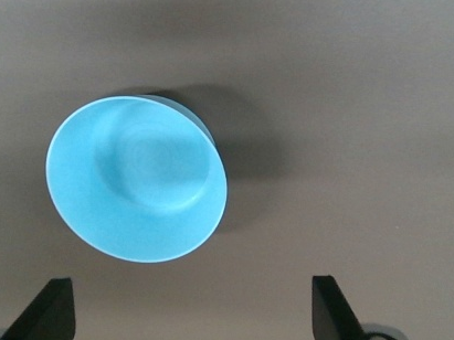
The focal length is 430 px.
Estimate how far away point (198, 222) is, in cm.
30.0
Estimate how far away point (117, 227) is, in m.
0.310
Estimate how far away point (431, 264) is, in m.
0.323
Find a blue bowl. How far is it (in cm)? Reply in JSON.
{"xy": [136, 174], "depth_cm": 32.4}
